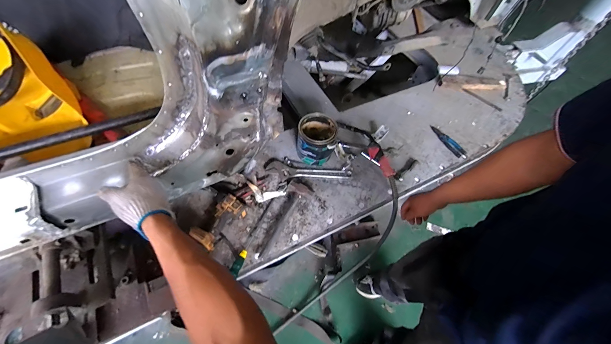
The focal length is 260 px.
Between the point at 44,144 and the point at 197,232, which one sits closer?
the point at 44,144

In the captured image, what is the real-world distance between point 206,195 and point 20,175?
0.55 metres

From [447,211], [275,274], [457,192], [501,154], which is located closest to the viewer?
[501,154]

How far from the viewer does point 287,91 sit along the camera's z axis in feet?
4.57

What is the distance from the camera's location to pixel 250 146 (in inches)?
23.46

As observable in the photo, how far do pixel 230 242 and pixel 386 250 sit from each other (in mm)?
1058

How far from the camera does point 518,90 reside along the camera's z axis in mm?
1588

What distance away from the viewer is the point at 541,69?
81.65 inches

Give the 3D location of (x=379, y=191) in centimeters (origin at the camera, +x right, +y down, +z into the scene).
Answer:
(30.9, 8.4, 108.1)

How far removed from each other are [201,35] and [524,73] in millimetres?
2685

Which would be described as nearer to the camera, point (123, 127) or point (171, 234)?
point (171, 234)

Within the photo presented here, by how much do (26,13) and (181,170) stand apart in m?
0.75

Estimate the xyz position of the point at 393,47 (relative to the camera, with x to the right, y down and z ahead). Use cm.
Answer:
(37.2, -52.6, 108.1)

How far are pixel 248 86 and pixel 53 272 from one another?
0.61 m

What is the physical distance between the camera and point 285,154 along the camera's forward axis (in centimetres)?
113.8

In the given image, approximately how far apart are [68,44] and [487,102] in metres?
1.95

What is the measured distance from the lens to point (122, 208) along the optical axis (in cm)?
40.6

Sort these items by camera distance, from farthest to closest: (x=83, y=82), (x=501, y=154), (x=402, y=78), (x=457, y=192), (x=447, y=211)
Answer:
(x=402, y=78)
(x=447, y=211)
(x=83, y=82)
(x=457, y=192)
(x=501, y=154)

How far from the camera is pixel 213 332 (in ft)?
1.02

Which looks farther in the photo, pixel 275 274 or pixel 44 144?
pixel 275 274

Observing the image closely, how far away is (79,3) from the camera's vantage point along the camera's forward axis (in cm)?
80.2

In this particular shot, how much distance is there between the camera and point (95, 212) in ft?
1.83

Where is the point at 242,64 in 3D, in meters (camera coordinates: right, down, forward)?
(-0.101, -0.173, 0.413)
